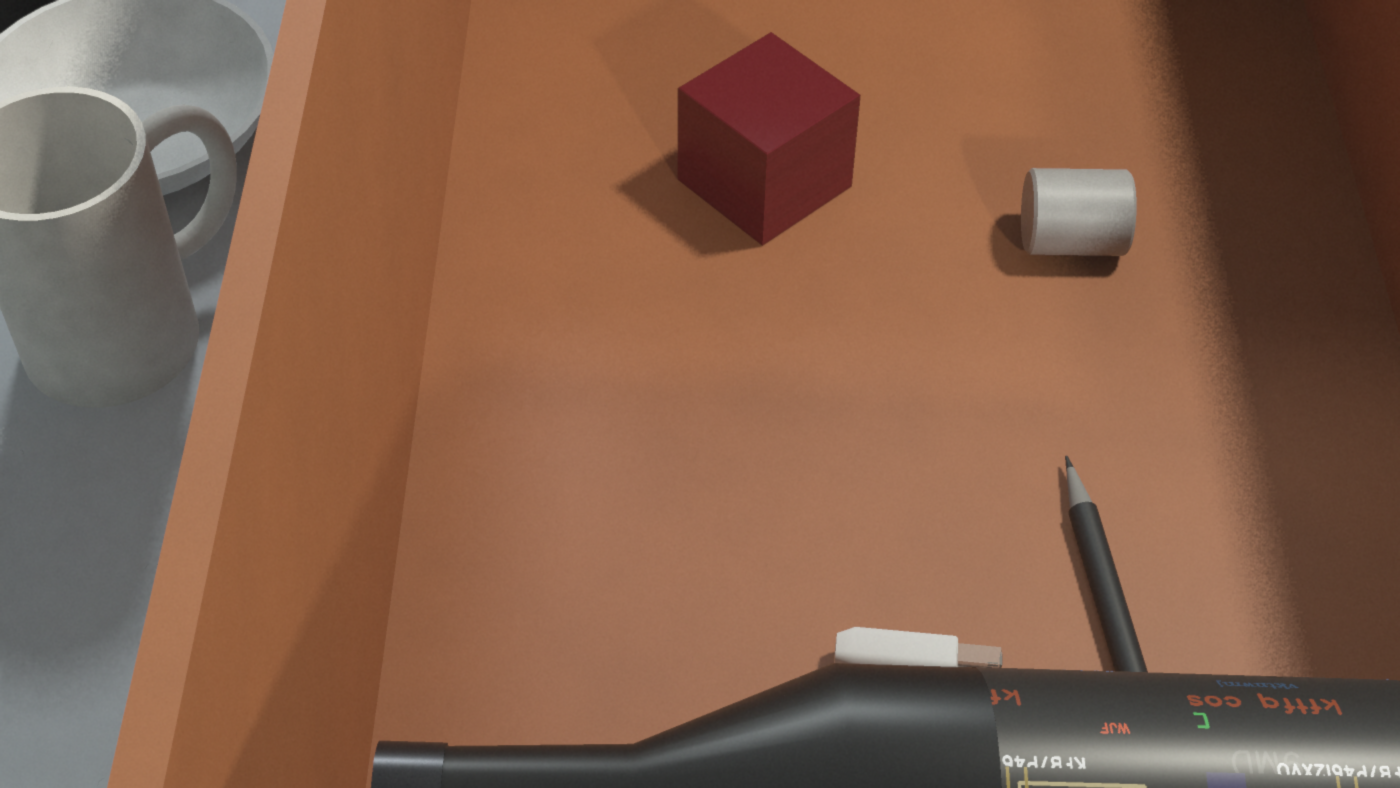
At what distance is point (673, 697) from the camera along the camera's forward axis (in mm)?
655

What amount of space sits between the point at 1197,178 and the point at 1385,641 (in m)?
0.228

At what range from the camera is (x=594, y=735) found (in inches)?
25.43

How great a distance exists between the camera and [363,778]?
62.8cm

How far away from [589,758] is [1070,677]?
0.123 m

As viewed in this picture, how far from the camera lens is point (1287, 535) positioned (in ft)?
2.297

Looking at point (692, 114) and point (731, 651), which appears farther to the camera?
point (692, 114)

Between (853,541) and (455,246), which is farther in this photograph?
(455,246)

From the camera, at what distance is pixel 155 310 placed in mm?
717

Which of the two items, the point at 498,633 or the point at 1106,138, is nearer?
the point at 498,633

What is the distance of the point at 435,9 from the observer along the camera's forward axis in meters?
0.769

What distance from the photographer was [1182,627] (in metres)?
0.675

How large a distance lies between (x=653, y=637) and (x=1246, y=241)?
304 millimetres

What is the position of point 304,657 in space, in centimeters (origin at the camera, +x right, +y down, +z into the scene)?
(-10.7, 7.1, 53.1)

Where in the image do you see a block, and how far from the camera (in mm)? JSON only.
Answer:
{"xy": [767, 137], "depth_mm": 755}

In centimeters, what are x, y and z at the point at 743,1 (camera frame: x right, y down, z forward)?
(2.0, -17.8, 88.6)

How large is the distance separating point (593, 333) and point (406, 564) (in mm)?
125

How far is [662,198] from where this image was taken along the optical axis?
0.806m
